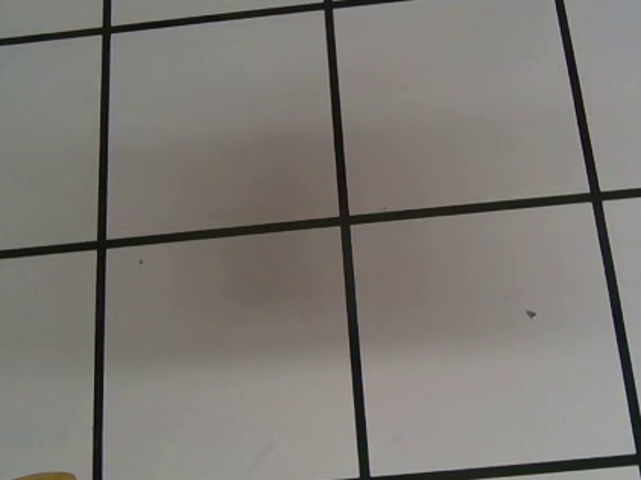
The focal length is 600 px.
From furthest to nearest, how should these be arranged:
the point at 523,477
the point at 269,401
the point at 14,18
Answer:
the point at 14,18 → the point at 269,401 → the point at 523,477

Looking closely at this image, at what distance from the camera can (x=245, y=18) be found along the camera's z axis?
276 mm

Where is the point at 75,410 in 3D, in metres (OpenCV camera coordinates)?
(-0.094, 0.066, 0.233)

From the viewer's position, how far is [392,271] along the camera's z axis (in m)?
0.23

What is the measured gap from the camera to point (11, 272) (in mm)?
255

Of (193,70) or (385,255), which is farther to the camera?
(193,70)

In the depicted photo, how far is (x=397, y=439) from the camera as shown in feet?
0.70

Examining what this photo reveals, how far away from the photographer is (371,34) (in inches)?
10.45

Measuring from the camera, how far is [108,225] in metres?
0.26

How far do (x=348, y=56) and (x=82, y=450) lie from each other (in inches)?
7.52

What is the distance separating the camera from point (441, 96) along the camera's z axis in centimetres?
25.2

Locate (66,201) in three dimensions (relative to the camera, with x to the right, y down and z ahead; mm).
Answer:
(-105, -16, 261)

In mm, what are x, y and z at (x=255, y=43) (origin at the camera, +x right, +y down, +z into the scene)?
(-28, -85, 272)

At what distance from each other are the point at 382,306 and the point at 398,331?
0.039 feet

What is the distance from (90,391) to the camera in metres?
0.23

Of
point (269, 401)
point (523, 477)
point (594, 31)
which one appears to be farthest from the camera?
point (594, 31)

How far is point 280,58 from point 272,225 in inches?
2.99

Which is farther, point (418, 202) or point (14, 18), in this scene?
point (14, 18)

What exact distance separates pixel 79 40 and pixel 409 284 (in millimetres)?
185

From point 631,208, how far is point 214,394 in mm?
176

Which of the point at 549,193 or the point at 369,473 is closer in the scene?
the point at 369,473

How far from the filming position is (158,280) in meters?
0.24

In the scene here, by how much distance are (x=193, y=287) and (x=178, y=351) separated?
0.084ft
